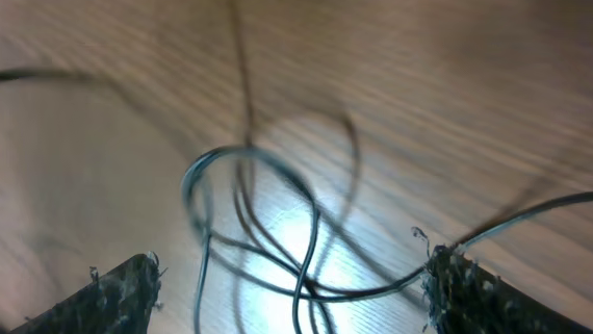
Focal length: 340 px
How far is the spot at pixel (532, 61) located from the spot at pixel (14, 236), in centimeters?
55.8

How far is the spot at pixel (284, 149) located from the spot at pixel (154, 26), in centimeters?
16.3

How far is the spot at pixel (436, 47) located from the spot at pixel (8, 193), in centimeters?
49.7

